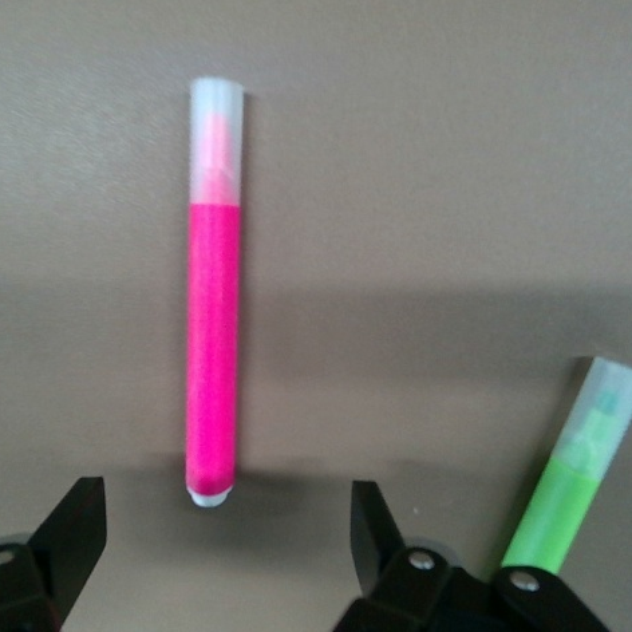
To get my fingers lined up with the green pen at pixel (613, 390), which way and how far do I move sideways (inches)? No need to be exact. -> Right by 5 in.
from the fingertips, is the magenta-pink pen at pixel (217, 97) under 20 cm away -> Yes.
